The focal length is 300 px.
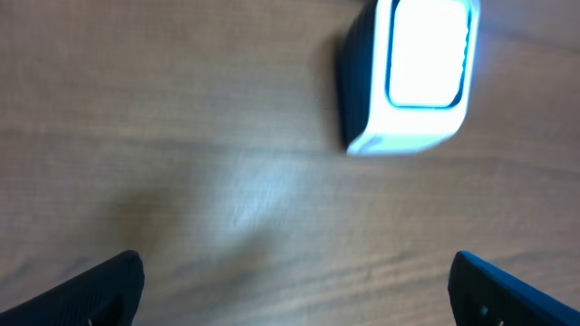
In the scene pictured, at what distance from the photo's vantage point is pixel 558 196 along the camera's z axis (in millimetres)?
340

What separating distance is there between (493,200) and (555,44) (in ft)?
0.798

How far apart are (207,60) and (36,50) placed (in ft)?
0.409

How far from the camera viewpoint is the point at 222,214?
0.237m

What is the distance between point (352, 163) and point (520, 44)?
286 millimetres

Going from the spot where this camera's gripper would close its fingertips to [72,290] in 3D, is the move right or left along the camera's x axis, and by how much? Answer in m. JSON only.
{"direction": "left", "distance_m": 0.050}

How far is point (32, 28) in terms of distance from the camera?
22.1 centimetres

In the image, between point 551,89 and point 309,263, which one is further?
point 551,89

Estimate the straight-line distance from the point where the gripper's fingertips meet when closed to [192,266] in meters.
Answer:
0.157

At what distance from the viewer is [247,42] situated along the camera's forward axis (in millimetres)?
266

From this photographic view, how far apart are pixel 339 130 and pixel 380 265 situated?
5.08 inches

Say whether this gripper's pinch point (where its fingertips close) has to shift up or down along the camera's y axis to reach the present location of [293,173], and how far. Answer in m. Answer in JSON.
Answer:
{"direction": "up", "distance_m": 0.025}

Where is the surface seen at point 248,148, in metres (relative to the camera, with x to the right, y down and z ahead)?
(-0.036, -0.012, 0.251)

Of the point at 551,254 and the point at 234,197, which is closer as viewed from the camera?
the point at 234,197

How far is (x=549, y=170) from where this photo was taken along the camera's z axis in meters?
0.343

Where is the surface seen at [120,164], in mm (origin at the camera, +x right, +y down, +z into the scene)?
(-129, 1, 223)

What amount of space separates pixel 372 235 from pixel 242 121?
15.5 centimetres

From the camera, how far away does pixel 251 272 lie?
0.775 ft

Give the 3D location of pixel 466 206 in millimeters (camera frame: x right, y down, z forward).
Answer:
(181, 45, 302)

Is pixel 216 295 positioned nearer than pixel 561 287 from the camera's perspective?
Yes

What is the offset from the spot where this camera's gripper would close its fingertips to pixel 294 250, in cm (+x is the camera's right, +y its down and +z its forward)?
(0.4, 3.9, 15.3)

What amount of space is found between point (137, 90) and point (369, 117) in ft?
0.602

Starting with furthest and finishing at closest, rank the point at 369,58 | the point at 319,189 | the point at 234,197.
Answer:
the point at 319,189
the point at 234,197
the point at 369,58

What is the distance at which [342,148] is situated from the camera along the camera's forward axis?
275mm

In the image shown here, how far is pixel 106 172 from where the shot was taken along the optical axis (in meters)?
0.220

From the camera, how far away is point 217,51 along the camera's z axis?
25.7cm

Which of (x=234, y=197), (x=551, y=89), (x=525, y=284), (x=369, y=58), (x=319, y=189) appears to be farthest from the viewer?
(x=551, y=89)
